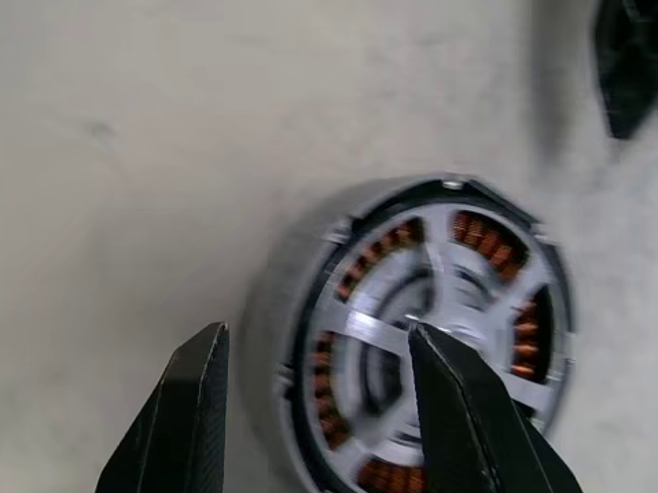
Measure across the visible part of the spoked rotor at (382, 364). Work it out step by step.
Physical span ≈ 8.4 cm
Endpoints: (286, 455), (536, 221)
Span in pixels = √((536 − 286)² + (455 − 221)²) = 342 px
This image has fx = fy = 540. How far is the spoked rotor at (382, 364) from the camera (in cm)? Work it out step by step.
Distance from the camera = focal length × physical span / span in pixels = 540 × 8.4 / 342 = 13.3 cm
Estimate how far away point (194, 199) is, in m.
0.13
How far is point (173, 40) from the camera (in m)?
0.13
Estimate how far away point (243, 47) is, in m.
0.13
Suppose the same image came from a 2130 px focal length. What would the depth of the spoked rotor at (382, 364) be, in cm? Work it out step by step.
Distance from the camera = focal length × physical span / span in pixels = 2130 × 8.4 / 342 = 52.3 cm
